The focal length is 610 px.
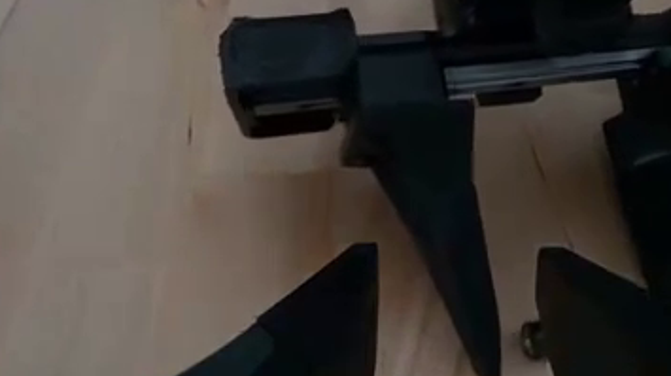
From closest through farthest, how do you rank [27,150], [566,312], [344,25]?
[566,312]
[344,25]
[27,150]

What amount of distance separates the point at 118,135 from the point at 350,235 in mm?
94

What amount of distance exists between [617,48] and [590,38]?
0.011 m

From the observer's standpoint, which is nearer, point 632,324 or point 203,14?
point 632,324

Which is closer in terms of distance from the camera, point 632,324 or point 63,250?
point 632,324

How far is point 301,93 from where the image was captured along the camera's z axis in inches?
5.86

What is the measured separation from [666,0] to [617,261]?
0.481 ft

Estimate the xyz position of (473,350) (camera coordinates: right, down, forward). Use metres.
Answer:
(0.037, 0.043, 0.161)

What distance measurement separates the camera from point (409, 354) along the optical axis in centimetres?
17.2

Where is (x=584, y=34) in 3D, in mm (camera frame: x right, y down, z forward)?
(68, -41, 158)

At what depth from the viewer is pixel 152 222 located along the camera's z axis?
0.203m

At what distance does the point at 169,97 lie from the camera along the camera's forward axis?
9.32 inches

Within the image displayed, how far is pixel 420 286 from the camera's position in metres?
0.184

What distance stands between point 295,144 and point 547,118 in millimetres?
94

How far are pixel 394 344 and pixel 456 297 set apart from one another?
26 millimetres

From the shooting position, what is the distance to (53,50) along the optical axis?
0.838ft

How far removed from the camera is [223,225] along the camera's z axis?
201 millimetres

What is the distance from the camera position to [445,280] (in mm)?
161

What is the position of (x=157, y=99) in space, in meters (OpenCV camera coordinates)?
(-0.066, -0.034, 0.236)

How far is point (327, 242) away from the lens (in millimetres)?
195

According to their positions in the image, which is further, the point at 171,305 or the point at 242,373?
the point at 171,305

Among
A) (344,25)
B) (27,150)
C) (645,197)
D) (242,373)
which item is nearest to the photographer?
(242,373)

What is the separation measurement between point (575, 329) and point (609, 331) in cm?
1.2
